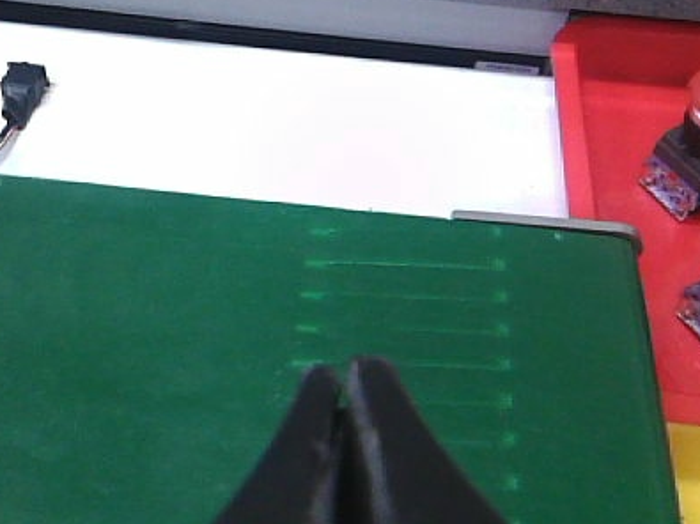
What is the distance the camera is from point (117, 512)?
0.286 m

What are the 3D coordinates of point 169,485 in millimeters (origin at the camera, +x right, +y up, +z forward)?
(-59, -73, 292)

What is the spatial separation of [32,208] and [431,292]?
0.537ft

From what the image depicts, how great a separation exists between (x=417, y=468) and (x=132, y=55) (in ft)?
1.534

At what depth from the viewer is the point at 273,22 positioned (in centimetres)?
51.7

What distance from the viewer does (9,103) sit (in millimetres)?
475

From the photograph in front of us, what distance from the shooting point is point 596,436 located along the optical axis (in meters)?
0.310

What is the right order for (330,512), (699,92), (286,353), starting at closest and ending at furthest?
(330,512), (286,353), (699,92)

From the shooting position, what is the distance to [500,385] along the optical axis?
319mm

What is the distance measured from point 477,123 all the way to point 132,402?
0.891ft

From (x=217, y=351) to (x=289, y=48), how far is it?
0.858 feet

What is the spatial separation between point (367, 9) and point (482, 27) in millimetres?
68

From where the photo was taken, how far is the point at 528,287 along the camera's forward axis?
1.129 feet

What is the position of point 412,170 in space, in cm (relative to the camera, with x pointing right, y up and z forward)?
(3.4, 4.9, 47.0)

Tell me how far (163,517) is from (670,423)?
20.1 centimetres

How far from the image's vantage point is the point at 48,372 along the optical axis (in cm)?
31.2

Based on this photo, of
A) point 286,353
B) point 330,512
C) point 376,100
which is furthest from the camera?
point 376,100

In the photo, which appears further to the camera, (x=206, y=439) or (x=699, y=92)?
(x=699, y=92)

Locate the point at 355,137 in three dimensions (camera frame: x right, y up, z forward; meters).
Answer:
(0.003, 0.070, 0.483)

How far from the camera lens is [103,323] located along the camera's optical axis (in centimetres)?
32.4

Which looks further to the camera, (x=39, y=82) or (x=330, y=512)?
(x=39, y=82)

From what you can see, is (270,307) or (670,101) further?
(670,101)

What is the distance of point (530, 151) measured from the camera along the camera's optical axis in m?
0.484
